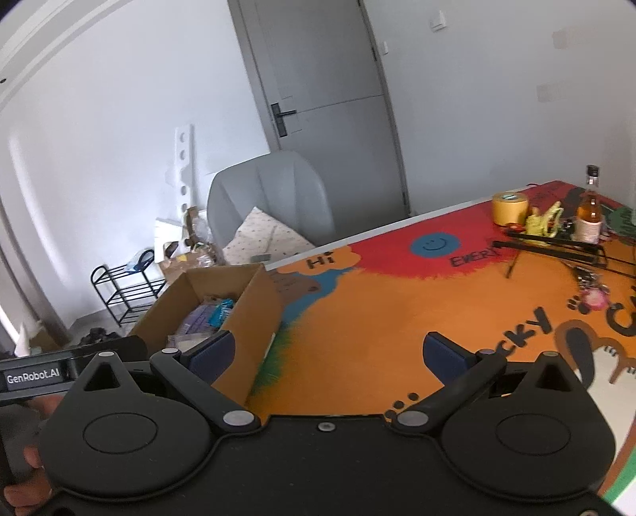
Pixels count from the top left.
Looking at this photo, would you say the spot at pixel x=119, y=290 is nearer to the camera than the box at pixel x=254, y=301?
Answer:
No
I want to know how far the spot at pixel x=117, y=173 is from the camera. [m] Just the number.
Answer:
1.631
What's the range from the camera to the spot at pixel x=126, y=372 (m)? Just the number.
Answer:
0.066
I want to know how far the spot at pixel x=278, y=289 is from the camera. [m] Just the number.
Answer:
0.528
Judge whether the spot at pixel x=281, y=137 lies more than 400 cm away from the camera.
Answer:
No
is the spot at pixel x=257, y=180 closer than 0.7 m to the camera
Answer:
No
